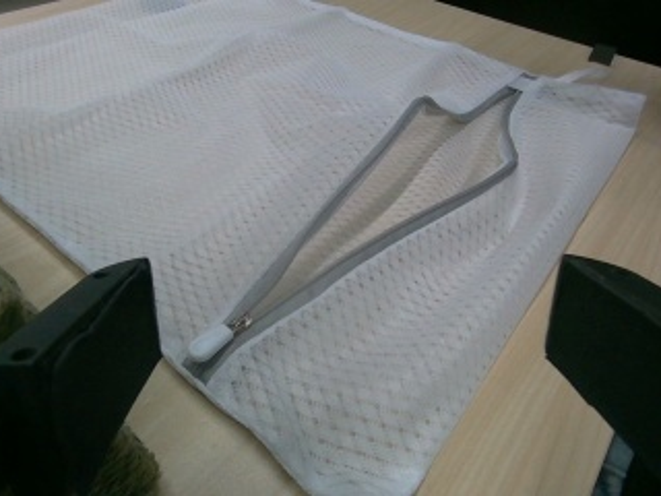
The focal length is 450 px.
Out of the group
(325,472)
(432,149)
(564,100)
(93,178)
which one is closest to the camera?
(325,472)

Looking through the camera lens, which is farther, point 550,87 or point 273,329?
point 550,87

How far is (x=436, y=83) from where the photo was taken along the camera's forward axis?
1.258ft

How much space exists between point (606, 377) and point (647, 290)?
17 millimetres

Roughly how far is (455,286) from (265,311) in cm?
10.0

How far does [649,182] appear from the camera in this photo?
0.312 m

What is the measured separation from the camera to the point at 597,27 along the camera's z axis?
493mm

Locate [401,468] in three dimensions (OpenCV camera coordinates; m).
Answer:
(0.027, 0.084, 0.171)

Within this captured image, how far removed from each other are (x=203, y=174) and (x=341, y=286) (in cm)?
12.4

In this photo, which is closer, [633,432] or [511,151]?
[633,432]

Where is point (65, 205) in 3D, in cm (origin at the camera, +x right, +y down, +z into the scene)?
(-15.3, -2.4, 25.0)

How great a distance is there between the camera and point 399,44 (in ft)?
1.438

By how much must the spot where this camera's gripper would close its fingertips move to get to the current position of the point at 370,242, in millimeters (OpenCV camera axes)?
(18, -10, 132)

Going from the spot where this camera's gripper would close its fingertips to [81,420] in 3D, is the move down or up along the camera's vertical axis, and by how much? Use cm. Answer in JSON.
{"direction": "down", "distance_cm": 1.8}

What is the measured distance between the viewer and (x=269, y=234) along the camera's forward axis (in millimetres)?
241

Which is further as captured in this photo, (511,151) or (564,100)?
(564,100)

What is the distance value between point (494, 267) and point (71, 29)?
1.405ft

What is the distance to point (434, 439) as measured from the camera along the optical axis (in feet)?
0.591

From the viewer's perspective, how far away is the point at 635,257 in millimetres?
261

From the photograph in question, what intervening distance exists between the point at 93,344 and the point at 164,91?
32.1cm

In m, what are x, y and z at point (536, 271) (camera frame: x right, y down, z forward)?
(0.110, 0.013, 0.246)

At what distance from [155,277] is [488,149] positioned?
24.0 cm

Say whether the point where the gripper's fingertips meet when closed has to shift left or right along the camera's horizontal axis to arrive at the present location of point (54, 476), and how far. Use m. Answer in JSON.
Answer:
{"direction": "left", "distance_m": 0.042}

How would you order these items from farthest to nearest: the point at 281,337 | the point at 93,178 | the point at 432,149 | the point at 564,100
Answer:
the point at 564,100, the point at 432,149, the point at 93,178, the point at 281,337

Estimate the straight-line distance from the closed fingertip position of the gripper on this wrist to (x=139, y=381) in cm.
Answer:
5.3

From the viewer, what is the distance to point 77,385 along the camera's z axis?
0.207ft

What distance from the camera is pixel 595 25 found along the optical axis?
1.620 feet
